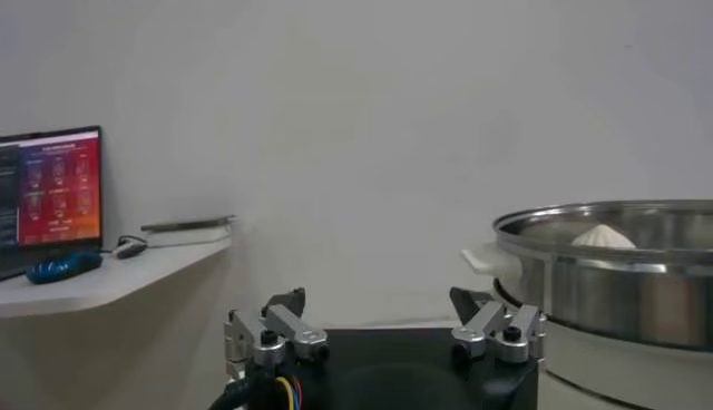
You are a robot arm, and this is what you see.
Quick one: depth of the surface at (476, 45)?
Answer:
The distance from the camera to the surface at (476, 45) is 26 in.
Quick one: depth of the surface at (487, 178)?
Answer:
The distance from the camera to the surface at (487, 178) is 26 in.
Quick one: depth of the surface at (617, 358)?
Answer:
The distance from the camera to the surface at (617, 358) is 11 in.
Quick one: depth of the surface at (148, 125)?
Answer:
The distance from the camera to the surface at (148, 125) is 27 in.
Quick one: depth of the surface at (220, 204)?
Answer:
The distance from the camera to the surface at (220, 204) is 28 in.
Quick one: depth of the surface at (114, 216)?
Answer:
The distance from the camera to the surface at (114, 216) is 28 in.
